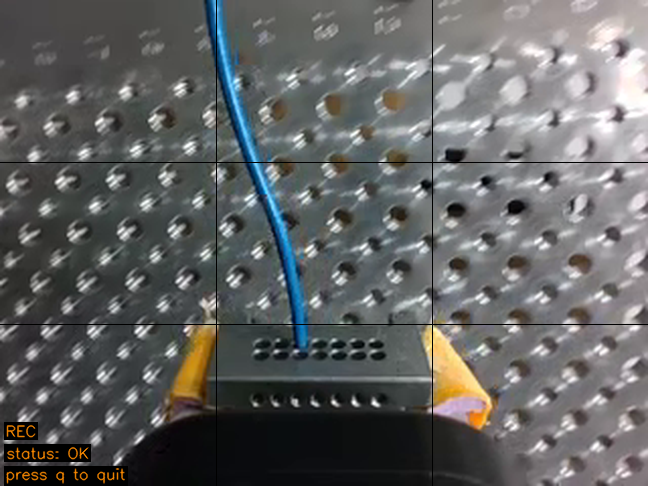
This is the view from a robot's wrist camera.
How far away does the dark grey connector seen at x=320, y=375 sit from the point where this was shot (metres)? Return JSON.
{"answer_m": 0.109}

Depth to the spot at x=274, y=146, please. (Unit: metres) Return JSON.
{"answer_m": 0.214}

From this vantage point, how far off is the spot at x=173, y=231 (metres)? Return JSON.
{"answer_m": 0.227}

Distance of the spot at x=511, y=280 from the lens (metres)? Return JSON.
{"answer_m": 0.217}

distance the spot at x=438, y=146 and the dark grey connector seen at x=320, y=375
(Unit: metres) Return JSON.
{"answer_m": 0.120}

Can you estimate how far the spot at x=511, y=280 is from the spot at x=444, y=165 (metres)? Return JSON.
{"answer_m": 0.048}

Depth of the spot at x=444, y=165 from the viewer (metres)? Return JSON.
{"answer_m": 0.209}

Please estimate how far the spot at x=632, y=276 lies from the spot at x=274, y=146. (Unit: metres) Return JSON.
{"answer_m": 0.131}

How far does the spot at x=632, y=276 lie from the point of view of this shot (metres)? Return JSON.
{"answer_m": 0.211}

